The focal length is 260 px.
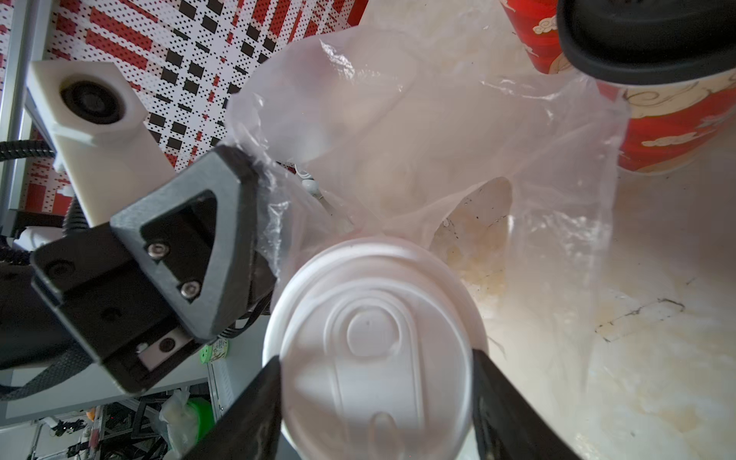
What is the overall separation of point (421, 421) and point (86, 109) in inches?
7.52

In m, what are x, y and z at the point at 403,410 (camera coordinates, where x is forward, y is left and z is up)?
(0.088, -0.011, -0.059)

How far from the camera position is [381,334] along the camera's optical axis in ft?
0.299

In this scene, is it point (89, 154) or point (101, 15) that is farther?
point (101, 15)

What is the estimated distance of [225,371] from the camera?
2.349 ft

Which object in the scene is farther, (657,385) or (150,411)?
(150,411)

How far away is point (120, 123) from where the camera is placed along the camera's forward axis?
0.422 ft

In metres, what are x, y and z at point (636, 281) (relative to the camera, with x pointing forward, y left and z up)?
(0.212, -0.219, -0.043)

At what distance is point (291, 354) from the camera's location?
91 millimetres

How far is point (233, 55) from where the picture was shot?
506mm

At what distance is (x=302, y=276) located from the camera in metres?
0.099

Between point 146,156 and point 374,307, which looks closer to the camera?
point 374,307

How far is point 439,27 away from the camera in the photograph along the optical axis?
1.321 feet

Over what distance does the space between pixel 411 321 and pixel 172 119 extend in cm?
60.9

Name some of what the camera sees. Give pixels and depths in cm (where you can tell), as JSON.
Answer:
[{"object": "plastic bag", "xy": [459, 119]}, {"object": "white-lidded milk tea", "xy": [374, 359], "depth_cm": 9.1}]

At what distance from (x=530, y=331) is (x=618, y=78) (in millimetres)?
221

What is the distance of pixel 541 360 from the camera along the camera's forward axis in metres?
0.245
